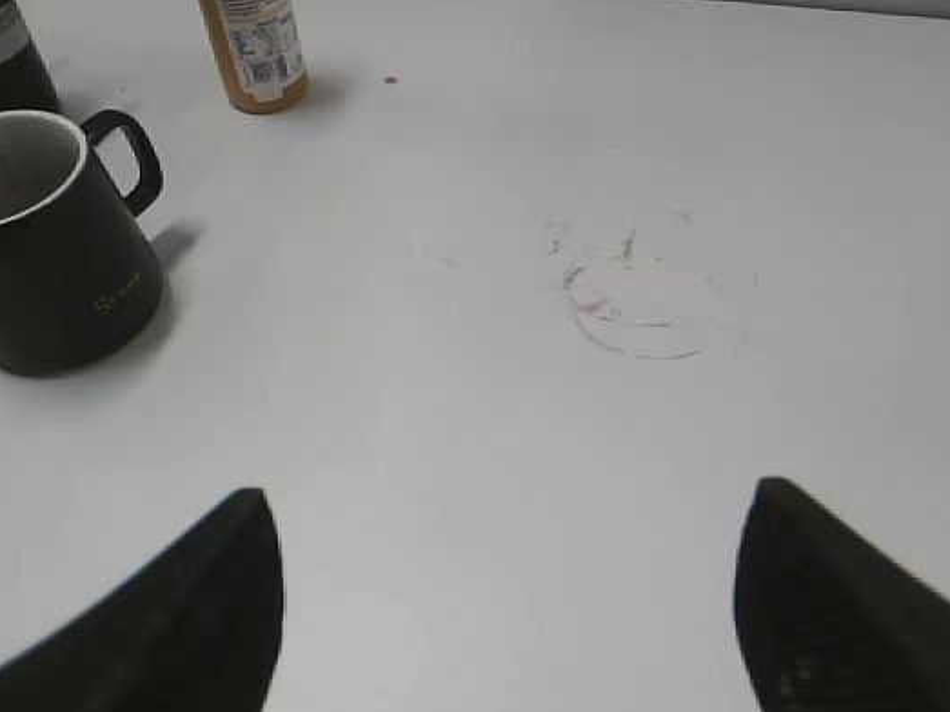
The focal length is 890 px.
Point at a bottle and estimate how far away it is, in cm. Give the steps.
Pixel: (247, 4)
Endpoints: (213, 44), (295, 27)
Size in pixels = √((295 - 213)² + (44 - 27)²) = 84 px
Physical size ≈ 4.7 cm
Depth = focal length × physical size / size in pixels = 890 × 4.7 / 84 = 49.8 cm
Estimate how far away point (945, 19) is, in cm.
60.3
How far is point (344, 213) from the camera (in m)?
0.484
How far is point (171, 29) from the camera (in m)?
0.608
